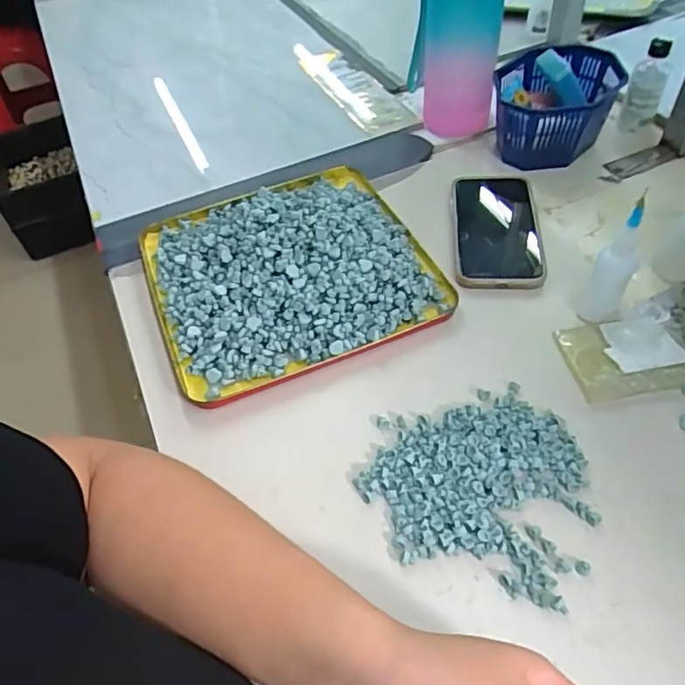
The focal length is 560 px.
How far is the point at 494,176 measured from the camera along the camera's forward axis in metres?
0.588

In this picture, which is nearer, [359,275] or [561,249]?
[359,275]

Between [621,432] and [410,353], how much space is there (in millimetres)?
165

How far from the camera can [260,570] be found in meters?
0.286

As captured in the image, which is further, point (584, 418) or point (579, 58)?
point (579, 58)

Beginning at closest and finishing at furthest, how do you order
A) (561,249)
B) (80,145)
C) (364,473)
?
(364,473) < (561,249) < (80,145)

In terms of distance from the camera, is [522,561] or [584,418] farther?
[584,418]

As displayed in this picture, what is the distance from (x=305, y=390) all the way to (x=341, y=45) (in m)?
0.738

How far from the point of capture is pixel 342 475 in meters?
0.387

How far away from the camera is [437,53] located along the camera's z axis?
26.80 inches

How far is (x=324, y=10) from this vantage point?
113.1 centimetres

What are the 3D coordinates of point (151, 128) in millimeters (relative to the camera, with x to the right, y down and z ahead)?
(-263, -294, 765)

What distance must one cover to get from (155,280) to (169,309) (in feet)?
0.172

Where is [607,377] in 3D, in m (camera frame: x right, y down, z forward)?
(0.201, 0.026, 0.421)

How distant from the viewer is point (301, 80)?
83.1 centimetres

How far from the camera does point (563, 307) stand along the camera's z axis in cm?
47.6

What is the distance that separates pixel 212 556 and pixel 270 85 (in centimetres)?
73.2

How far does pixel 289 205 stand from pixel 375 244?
0.312 ft

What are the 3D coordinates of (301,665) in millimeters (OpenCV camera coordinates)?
(-19, 150, 258)

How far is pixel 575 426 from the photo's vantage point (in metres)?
0.396

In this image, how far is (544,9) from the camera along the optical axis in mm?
810

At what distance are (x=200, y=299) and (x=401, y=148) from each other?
0.328 metres

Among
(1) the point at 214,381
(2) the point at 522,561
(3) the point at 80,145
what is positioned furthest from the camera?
(3) the point at 80,145
